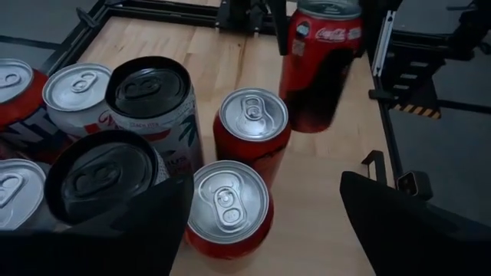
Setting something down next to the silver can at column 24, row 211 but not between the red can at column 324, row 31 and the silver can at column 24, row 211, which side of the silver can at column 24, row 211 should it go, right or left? left
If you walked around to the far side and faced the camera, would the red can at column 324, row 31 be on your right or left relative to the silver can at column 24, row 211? left
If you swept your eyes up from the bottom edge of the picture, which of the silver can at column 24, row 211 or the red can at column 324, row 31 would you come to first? the silver can
